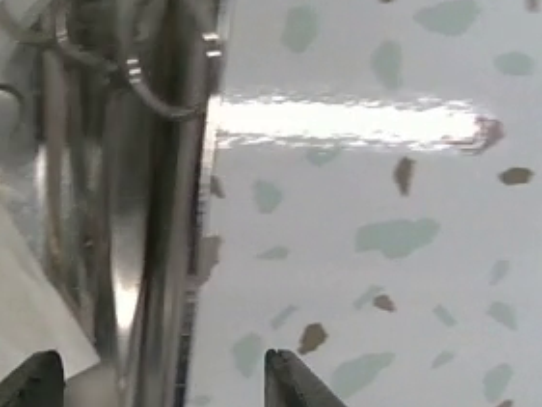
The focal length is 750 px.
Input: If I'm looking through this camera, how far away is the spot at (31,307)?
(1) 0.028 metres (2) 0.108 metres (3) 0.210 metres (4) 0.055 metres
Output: 3
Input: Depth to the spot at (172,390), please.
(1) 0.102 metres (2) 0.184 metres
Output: 2
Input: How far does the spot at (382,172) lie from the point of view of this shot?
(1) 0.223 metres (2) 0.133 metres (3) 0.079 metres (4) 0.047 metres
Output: 1
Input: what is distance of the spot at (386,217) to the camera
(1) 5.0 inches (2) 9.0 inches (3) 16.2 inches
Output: 2
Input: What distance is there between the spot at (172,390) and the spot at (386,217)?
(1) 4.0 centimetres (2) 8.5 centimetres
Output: 2
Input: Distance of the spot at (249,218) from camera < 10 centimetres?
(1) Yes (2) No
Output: 2
